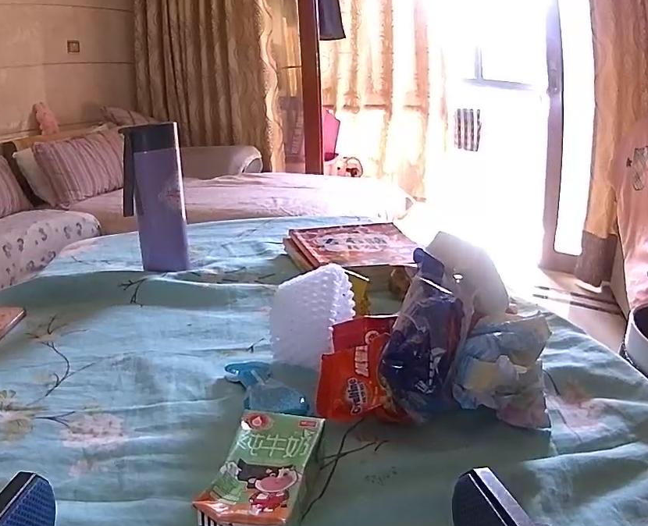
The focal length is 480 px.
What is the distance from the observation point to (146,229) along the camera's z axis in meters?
0.56

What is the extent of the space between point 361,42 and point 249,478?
4.04 m

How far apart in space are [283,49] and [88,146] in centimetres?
134.7

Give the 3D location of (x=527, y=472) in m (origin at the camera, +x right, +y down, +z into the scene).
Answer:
(0.121, 0.113, 0.240)

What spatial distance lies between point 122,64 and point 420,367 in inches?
125.51

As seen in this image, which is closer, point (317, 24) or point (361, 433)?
point (361, 433)

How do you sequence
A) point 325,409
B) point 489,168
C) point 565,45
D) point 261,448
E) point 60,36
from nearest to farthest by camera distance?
point 261,448 → point 325,409 → point 565,45 → point 60,36 → point 489,168

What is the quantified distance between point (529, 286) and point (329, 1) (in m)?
2.57

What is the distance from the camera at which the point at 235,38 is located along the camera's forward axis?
253.9cm

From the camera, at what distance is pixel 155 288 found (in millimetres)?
524

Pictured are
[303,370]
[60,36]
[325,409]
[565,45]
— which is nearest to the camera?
[325,409]

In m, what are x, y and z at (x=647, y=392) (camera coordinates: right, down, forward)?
(0.274, 0.092, 0.324)

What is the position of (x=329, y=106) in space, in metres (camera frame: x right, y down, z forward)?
(0.079, -1.339, 3.986)

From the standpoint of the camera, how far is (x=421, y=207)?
3.69 metres

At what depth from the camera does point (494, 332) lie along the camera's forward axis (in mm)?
308

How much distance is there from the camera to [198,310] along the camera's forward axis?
49.1 centimetres

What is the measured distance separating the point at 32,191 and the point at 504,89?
328.4 centimetres

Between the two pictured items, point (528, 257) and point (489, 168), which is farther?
point (489, 168)

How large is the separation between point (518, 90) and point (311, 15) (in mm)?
1738

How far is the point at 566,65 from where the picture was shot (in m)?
2.07

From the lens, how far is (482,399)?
29.6 centimetres

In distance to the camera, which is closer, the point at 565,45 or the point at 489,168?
the point at 565,45

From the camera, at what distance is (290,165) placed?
9.511 ft
